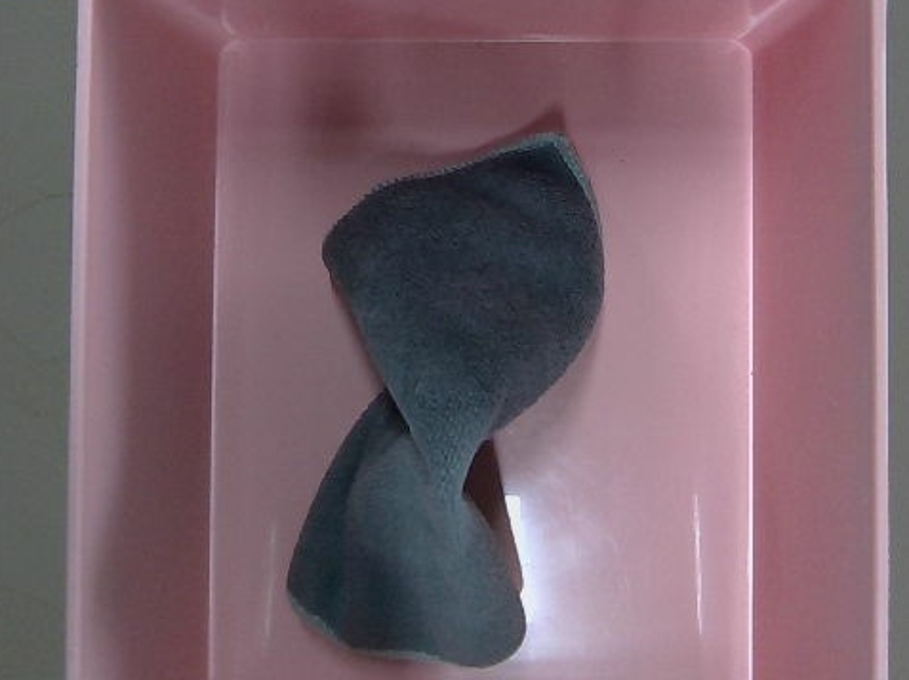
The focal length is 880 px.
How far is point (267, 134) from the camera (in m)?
0.369
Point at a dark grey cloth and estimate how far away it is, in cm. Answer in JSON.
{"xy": [456, 319], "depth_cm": 30.3}
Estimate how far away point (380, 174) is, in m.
0.367
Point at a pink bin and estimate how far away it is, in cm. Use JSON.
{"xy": [151, 338], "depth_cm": 31.5}
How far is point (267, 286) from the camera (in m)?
0.368
